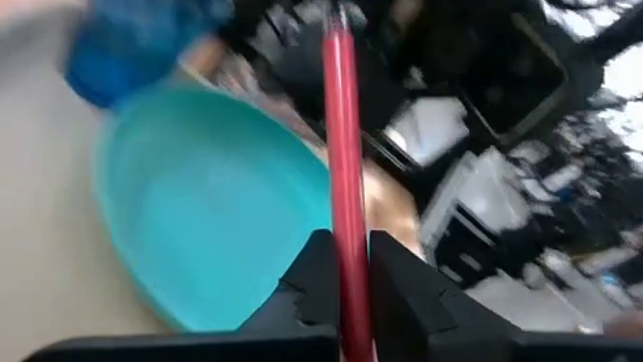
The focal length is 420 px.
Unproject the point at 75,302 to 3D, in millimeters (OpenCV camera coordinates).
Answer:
(-136, 67, 233)

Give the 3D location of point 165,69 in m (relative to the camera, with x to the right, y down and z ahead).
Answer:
(-0.122, -0.087, 0.330)

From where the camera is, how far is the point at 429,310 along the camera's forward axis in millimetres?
67

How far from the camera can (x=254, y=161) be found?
0.41 meters

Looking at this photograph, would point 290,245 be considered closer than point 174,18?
No

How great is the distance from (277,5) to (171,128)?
10.60 inches

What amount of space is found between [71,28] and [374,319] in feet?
1.18

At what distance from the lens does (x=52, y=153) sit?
10.80 inches

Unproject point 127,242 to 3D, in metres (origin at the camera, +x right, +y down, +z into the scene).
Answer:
(-0.119, 0.038, 0.259)

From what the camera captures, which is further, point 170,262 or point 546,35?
point 170,262

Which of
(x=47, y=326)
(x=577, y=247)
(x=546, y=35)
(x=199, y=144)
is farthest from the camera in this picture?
(x=577, y=247)

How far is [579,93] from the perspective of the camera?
0.546ft

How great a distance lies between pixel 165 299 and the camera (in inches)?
9.83

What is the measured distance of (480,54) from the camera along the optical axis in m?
0.18

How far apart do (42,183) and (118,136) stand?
55mm

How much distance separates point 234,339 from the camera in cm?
3.6

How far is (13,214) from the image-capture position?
9.33 inches

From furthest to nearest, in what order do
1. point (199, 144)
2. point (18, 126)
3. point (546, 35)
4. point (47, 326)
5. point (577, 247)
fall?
point (577, 247) → point (199, 144) → point (18, 126) → point (47, 326) → point (546, 35)

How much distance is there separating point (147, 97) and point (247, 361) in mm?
323

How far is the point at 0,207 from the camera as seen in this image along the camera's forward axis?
234mm

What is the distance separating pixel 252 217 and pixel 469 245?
48.1cm

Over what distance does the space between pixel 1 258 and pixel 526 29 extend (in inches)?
10.84

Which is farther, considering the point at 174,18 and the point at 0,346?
the point at 174,18
